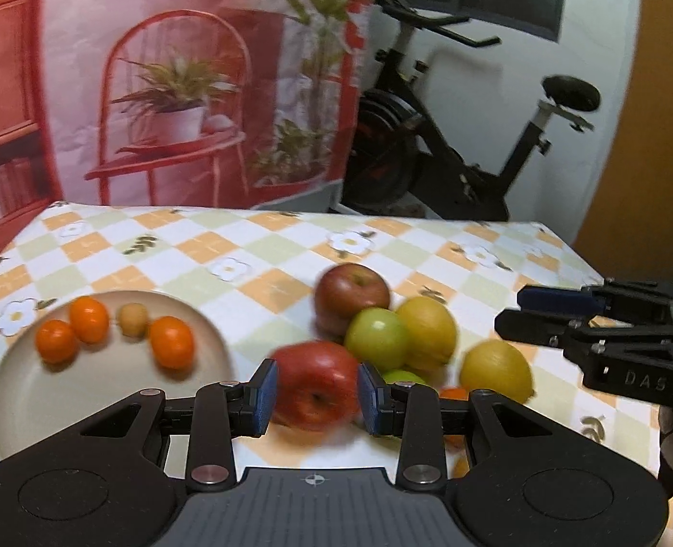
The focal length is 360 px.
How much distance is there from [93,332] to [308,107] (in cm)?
94.4

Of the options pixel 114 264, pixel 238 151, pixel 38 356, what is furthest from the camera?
pixel 238 151

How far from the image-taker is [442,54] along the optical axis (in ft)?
3.968

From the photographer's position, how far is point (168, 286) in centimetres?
29.9

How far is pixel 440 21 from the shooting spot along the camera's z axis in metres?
0.792

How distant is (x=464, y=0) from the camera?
113.9cm

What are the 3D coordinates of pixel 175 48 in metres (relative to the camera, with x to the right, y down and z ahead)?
(-0.322, -0.468, 0.584)

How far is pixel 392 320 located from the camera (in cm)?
22.7

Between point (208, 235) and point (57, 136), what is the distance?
0.431m

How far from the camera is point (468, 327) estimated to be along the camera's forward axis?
0.311 m

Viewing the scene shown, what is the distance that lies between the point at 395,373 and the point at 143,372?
168 millimetres

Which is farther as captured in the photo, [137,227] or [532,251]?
[532,251]

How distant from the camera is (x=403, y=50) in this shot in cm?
106.8

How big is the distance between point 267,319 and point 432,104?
1353 millimetres

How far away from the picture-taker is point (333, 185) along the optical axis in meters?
1.272

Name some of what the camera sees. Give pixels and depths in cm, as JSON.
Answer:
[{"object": "table", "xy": [275, 242], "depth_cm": 38.5}, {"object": "plate", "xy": [15, 391], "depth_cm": 16.4}]

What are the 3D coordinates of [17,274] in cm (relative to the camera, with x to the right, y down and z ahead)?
(-33.9, -0.2, 27.3)

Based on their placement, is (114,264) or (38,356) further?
(114,264)
